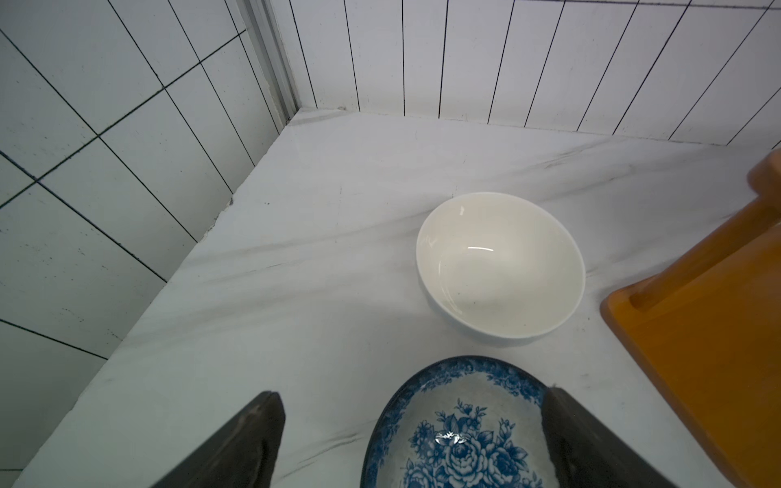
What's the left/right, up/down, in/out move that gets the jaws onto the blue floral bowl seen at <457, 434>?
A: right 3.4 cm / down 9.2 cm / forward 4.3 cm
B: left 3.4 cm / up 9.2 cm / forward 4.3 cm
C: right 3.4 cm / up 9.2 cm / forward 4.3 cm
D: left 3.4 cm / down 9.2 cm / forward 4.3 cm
A
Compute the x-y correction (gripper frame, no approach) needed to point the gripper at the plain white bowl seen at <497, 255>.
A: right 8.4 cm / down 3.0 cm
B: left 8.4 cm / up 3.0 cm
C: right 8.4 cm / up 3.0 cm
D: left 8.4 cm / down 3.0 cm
A
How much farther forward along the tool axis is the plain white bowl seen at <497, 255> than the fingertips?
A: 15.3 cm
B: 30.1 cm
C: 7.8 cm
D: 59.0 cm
A
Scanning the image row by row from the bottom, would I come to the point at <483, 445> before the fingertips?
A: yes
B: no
A
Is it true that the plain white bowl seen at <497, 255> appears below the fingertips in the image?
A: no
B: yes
A
